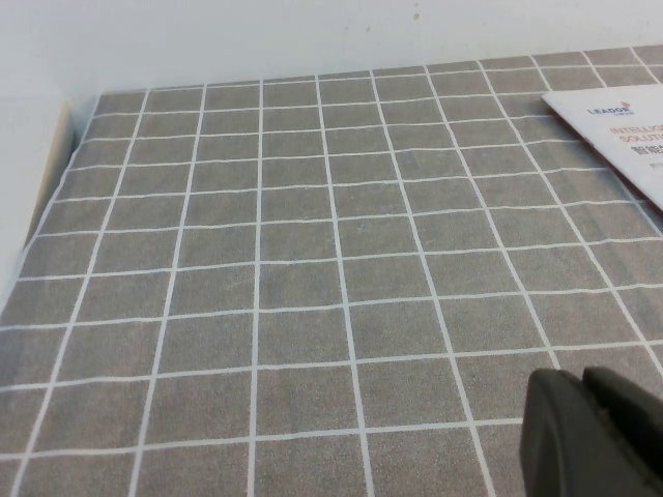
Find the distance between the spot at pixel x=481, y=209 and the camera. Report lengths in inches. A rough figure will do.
approx. 16in
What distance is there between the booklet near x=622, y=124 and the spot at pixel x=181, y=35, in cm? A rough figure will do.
approx. 36cm
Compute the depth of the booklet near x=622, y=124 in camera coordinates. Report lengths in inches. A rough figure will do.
approx. 19in
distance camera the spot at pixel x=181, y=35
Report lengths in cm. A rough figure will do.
approx. 54cm
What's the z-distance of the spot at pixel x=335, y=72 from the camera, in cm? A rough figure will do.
approx. 58cm
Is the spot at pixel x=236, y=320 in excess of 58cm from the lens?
no
